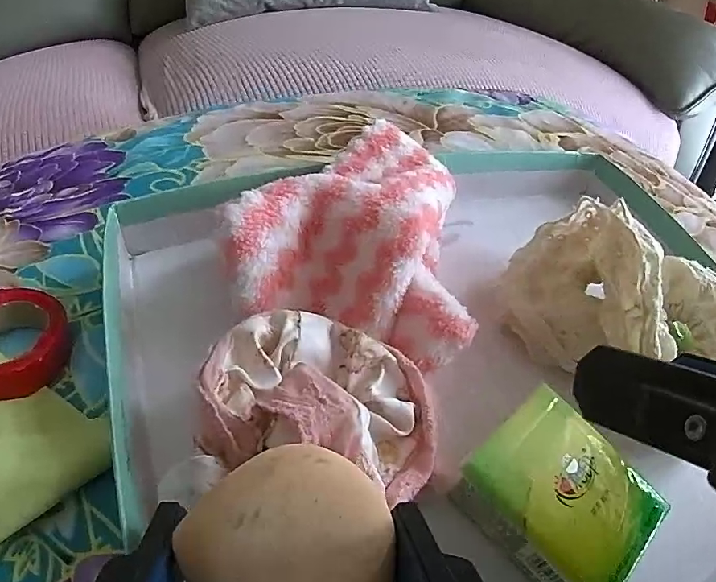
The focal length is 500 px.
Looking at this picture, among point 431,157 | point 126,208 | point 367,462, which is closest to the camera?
point 367,462

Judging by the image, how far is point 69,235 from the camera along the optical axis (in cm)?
23.3

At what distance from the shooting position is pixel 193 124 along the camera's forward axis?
1.124ft

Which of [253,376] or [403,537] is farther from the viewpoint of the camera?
[253,376]

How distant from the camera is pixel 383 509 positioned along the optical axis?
0.330 feet

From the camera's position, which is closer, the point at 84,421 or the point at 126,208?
the point at 84,421

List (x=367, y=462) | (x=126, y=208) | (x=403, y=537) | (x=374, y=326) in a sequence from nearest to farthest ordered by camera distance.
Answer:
(x=403, y=537) → (x=367, y=462) → (x=374, y=326) → (x=126, y=208)

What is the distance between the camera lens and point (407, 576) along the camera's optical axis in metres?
0.090

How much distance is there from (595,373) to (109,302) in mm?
156

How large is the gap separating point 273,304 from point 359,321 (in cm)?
3.2

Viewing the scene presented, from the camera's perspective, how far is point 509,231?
257 millimetres

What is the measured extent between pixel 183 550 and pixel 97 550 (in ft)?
0.209

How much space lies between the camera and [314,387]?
130 mm

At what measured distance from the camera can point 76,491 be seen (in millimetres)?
134

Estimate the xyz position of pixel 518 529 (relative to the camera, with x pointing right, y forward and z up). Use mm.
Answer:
(48, 123, -64)

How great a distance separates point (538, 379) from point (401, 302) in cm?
6.8

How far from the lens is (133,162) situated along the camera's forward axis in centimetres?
29.3

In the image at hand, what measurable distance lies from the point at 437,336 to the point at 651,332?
0.078 meters

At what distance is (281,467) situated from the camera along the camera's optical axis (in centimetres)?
9.7

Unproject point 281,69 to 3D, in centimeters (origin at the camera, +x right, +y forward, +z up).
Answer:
(-7.0, 47.0, 23.1)

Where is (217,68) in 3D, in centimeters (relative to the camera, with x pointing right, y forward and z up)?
(-13.8, 47.8, 24.4)

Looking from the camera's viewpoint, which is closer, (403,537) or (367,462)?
(403,537)

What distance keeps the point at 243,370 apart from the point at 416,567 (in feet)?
0.263
